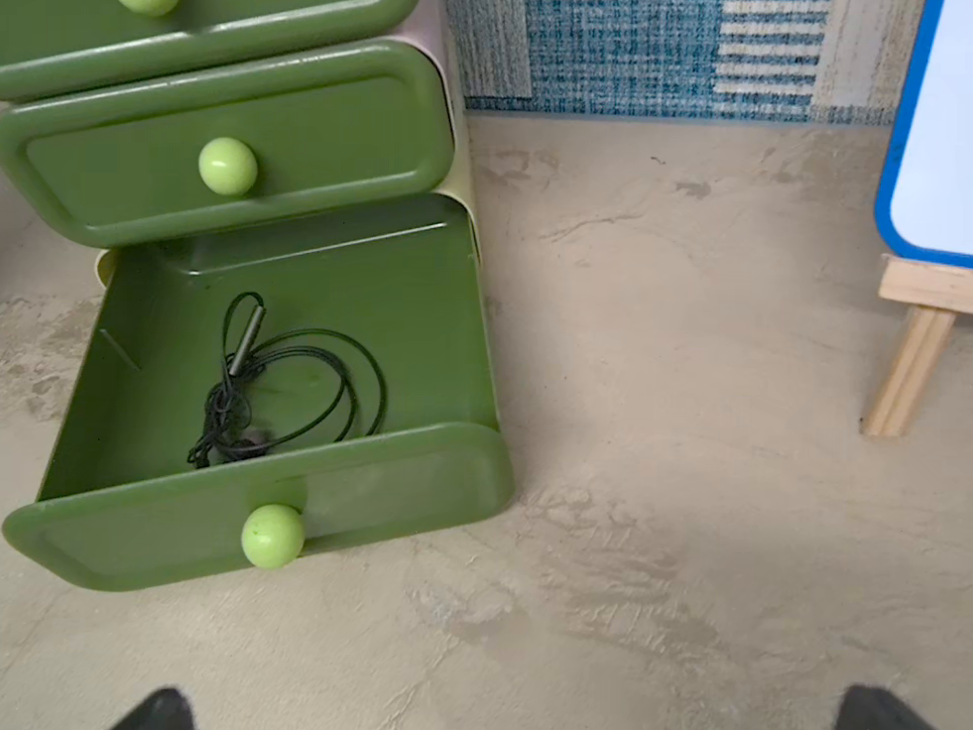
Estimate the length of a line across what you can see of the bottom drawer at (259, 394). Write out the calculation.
Real size ~ 20.6 cm
Edges: (61, 429), (487, 355)
Size in the image = sqrt((487 - 61)**2 + (429 - 355)**2) = 432 px
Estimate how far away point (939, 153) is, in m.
0.246
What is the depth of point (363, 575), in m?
0.302
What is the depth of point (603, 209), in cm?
43.6
